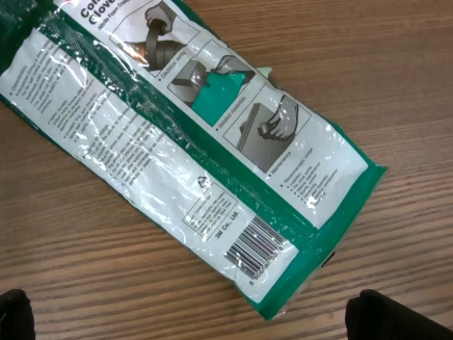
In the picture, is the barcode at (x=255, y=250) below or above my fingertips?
above

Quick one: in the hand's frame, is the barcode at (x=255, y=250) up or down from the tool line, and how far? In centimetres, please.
down: 6.8 centimeters

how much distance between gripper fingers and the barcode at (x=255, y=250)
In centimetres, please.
roughly 14.3 centimeters

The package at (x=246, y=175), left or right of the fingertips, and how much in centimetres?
right: 3.5 centimeters

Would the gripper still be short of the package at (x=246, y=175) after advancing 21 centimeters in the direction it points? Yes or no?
no

